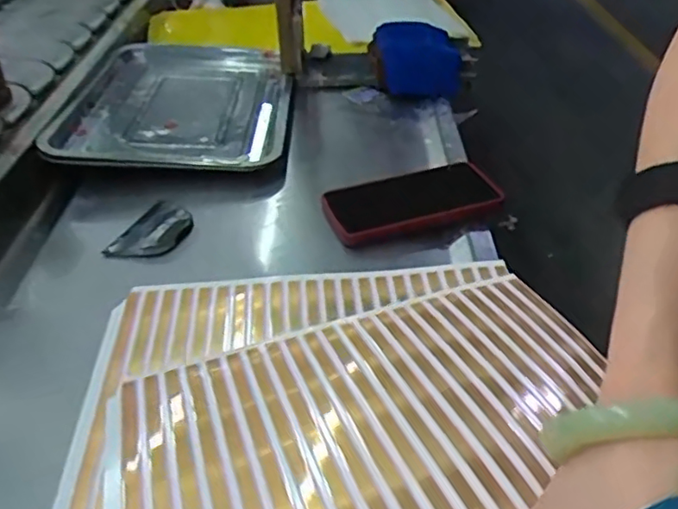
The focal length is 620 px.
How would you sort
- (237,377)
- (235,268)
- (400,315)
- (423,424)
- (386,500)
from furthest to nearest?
(235,268)
(400,315)
(237,377)
(423,424)
(386,500)

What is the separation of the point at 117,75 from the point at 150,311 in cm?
46.0

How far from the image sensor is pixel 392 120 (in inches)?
30.82

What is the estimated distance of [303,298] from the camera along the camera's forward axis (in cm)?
51.1

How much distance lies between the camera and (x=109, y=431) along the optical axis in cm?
40.8

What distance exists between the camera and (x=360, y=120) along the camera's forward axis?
77.6 cm

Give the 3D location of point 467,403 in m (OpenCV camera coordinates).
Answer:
(0.082, 0.094, 0.393)

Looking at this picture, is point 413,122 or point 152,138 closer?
point 152,138

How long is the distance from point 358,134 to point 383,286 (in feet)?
0.950

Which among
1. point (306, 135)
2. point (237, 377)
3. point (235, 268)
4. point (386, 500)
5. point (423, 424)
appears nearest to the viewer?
point (386, 500)

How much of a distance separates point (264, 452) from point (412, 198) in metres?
0.362

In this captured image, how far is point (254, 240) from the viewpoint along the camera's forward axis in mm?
646

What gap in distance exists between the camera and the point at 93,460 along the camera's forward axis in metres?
0.391

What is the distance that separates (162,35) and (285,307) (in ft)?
2.675

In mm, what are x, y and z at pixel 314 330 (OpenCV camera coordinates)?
(-19, 59, 478)

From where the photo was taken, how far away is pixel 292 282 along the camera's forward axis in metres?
0.526

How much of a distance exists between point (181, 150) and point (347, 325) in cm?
33.1

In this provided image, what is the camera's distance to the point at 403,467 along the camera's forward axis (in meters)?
0.344

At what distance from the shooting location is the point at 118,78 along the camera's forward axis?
2.686 feet

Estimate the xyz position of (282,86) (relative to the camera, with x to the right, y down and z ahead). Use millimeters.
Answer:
(-77, -230, 850)

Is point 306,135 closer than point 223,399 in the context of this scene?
No

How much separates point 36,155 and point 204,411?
375 millimetres
